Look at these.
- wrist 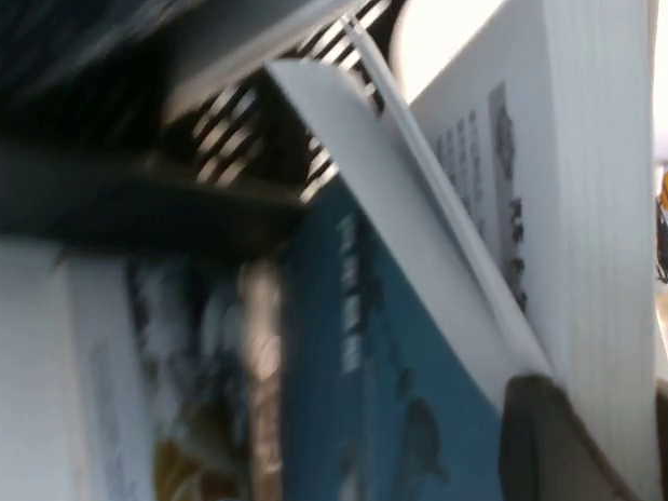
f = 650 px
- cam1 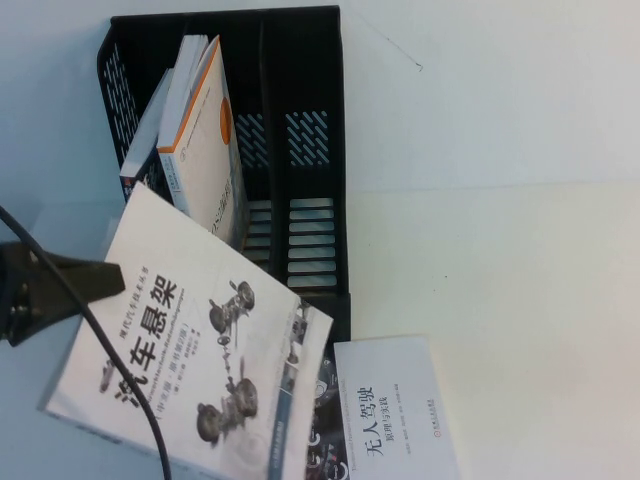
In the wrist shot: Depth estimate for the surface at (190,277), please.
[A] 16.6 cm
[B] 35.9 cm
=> [B]
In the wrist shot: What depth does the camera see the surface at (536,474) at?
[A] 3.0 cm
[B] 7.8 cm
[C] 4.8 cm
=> [B]
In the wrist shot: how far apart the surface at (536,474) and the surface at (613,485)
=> 0.8 cm
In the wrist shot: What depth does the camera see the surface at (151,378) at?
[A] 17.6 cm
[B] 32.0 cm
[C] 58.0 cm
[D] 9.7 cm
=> [B]
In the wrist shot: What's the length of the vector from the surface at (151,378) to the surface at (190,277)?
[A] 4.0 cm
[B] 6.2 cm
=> [B]
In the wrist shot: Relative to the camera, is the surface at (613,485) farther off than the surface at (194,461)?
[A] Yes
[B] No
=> [B]
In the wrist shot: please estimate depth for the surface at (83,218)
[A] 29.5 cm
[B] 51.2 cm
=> [A]
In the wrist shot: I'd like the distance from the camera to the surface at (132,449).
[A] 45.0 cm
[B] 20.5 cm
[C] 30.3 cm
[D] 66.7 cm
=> [C]
